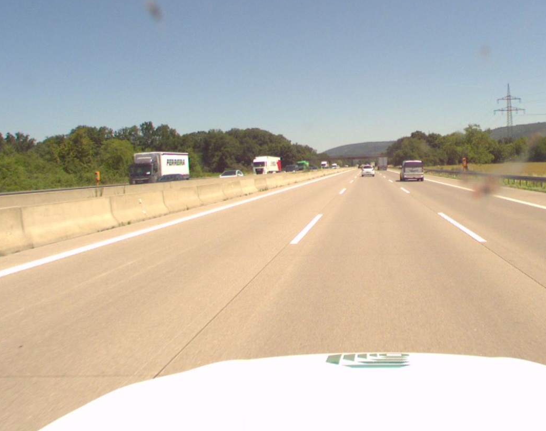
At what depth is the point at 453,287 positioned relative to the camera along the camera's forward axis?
608cm

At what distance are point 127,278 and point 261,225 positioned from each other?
6.14 m

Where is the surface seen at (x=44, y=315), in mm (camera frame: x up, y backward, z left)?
(-992, -6001, 2298)

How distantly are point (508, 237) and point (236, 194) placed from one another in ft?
59.9

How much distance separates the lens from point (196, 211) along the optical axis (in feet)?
60.8

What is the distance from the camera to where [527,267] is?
6.90m

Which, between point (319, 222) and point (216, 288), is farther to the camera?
point (319, 222)

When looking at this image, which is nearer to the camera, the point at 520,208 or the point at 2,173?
the point at 520,208

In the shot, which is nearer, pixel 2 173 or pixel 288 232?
pixel 288 232

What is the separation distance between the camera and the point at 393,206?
59.0 ft

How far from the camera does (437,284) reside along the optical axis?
6.20 meters

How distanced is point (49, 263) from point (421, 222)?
813 centimetres

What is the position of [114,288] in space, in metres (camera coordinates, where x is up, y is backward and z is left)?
(-0.88, -7.07, 1.91)

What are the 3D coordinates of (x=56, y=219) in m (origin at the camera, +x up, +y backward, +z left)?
(-0.01, -12.21, 4.56)

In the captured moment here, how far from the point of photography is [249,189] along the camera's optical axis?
97.2 ft

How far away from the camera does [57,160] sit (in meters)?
65.1

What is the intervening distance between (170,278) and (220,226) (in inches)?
245

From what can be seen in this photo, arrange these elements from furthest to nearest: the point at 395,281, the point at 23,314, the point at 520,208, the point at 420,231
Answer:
the point at 520,208
the point at 420,231
the point at 395,281
the point at 23,314

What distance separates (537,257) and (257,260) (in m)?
4.44

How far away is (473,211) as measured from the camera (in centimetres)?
1549

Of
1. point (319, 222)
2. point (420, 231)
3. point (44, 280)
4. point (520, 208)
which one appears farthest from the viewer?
point (520, 208)

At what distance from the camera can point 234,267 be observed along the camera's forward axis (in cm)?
806

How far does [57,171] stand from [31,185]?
8.48 metres
